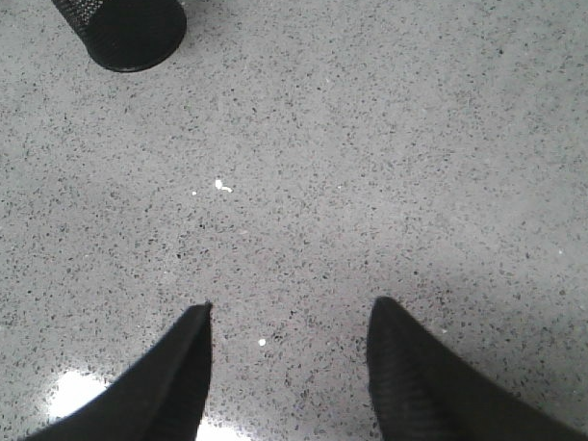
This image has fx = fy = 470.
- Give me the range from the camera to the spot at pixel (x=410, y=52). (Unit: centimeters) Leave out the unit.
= 34.8
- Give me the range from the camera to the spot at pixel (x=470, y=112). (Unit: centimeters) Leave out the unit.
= 32.6
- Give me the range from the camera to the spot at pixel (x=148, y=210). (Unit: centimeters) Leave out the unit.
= 32.4
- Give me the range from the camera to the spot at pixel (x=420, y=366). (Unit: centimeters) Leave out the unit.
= 8.2
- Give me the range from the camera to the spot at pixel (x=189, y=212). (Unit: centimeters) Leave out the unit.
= 32.0
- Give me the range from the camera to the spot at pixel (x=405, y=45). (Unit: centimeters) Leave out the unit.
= 35.0
